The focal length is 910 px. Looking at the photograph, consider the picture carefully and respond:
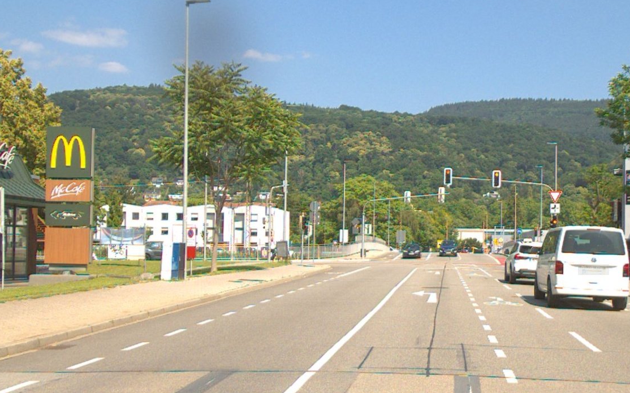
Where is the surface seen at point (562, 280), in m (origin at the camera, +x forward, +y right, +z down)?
(21.45, 5.90, 1.93)

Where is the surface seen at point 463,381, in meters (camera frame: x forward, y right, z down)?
(9.81, 1.62, 1.93)

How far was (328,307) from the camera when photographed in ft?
68.4

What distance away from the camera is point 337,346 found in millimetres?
12974

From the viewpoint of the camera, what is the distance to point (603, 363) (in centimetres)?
1150

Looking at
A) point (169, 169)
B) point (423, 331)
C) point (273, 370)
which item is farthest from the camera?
point (169, 169)

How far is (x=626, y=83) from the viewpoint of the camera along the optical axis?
38.0 metres

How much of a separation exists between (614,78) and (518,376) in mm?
30982

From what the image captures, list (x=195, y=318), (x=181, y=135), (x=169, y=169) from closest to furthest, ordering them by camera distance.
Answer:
(x=195, y=318)
(x=181, y=135)
(x=169, y=169)

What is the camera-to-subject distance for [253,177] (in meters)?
38.9

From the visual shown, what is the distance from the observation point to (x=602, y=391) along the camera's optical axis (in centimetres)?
940

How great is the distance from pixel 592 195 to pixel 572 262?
43.9m

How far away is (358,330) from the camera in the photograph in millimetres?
15548

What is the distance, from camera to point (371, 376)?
10.0m

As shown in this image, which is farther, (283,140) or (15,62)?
(15,62)

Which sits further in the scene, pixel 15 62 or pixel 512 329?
pixel 15 62

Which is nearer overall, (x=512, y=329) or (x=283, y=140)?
(x=512, y=329)

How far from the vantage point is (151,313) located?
1883 centimetres

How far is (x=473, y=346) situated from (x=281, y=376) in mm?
3852

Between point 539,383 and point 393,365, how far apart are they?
1899 mm

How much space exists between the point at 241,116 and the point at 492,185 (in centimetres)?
2468

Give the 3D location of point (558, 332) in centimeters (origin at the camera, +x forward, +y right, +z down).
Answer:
(1526, 414, 222)

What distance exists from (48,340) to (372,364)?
5568 mm
